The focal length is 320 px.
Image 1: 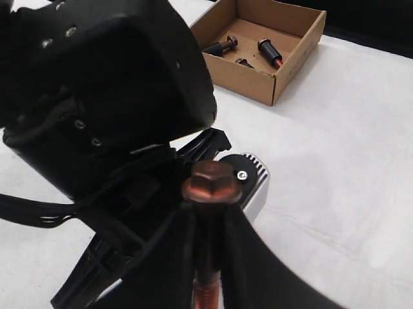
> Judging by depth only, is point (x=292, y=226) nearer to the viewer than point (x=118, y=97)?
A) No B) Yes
A
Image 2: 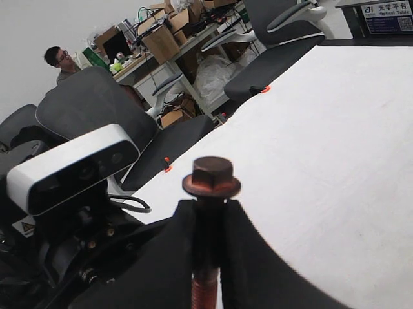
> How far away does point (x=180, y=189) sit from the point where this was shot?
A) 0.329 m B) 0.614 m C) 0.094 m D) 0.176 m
B
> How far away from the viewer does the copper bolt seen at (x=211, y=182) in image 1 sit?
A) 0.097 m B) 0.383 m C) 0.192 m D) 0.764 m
A
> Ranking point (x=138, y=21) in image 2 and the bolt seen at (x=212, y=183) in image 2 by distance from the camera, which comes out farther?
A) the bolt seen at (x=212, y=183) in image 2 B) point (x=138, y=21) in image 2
B
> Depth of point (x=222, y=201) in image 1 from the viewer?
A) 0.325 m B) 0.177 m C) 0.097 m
C
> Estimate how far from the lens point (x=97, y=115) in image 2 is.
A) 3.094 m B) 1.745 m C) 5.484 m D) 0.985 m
B
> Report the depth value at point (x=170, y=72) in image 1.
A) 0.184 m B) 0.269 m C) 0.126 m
C
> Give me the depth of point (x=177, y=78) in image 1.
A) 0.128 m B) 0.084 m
A
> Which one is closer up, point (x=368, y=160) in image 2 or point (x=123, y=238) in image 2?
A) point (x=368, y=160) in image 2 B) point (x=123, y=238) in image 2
B
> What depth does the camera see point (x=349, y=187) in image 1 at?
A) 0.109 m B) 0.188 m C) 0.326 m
C
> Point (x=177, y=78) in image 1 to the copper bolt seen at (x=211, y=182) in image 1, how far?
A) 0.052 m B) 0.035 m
A
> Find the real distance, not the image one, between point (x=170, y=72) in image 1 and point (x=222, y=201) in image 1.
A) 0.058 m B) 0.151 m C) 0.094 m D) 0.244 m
A
